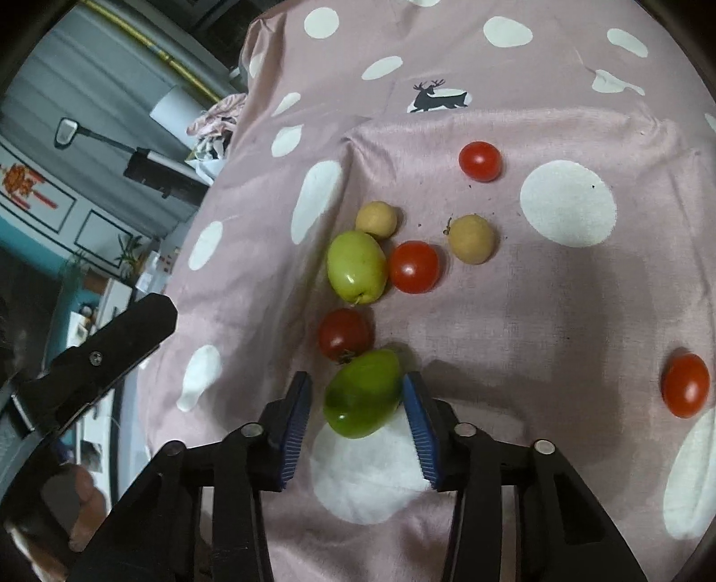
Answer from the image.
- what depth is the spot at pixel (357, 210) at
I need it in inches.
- ~7.4 in
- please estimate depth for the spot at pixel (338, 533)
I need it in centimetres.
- ~10.4 cm
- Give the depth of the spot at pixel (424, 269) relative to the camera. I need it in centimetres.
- ~13.5 cm
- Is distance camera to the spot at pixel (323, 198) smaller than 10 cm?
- no
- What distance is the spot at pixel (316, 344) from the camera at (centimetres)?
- ~15.5 cm
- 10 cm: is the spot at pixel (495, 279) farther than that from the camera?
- yes
